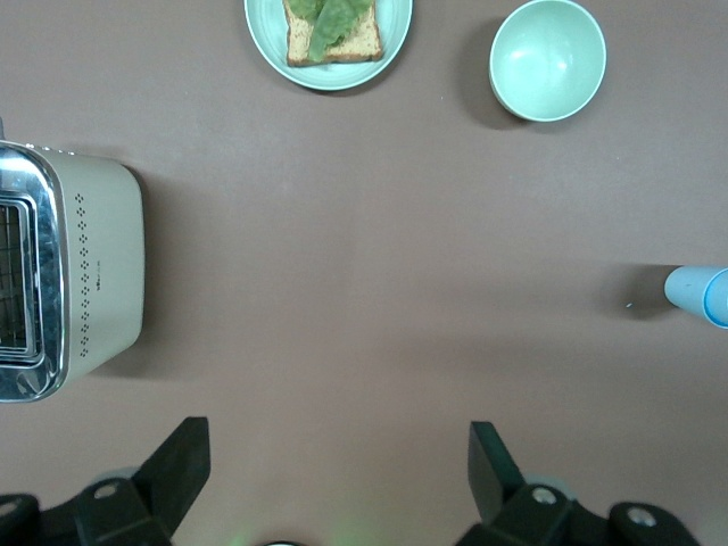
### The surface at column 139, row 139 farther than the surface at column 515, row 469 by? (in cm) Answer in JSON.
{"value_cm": 44.2}

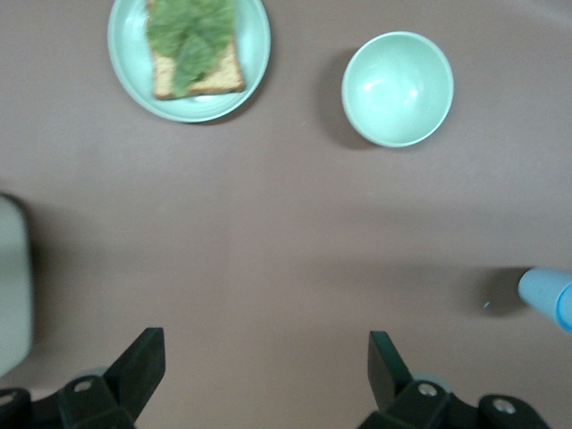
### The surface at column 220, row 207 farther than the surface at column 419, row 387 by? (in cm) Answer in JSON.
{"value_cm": 37.8}

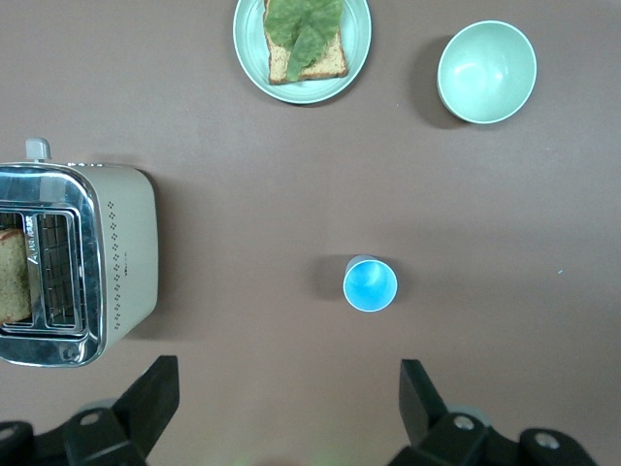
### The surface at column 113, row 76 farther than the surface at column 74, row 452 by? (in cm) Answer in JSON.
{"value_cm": 48.2}

